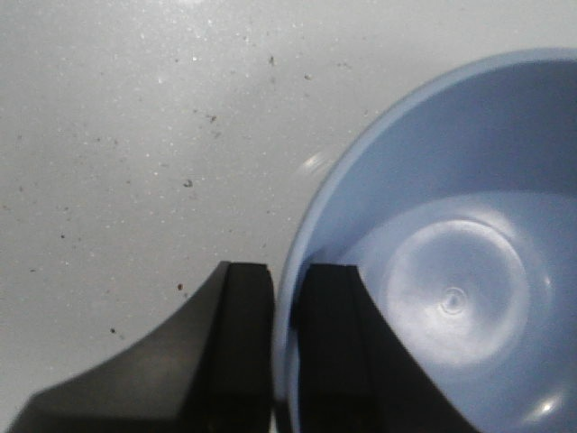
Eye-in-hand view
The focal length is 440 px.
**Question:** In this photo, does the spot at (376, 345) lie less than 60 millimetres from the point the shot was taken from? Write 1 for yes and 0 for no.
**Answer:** 0

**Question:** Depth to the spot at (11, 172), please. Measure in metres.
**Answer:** Somewhere near 0.140 metres.

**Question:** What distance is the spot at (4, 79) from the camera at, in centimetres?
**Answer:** Estimated at 14.1 centimetres.

